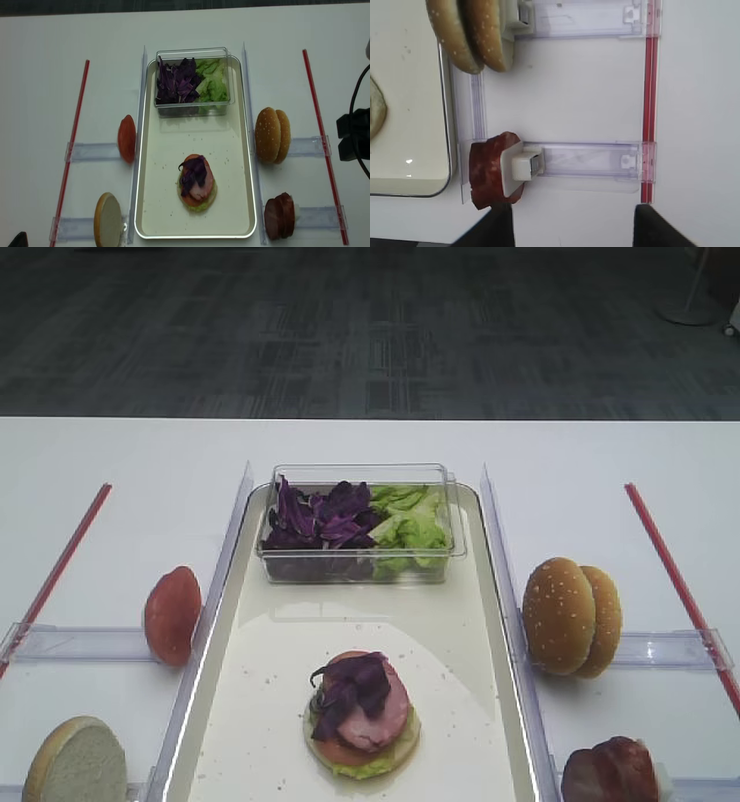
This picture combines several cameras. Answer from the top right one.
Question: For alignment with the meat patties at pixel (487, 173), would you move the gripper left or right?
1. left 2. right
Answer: 1

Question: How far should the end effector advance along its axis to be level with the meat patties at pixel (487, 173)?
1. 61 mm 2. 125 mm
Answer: 2

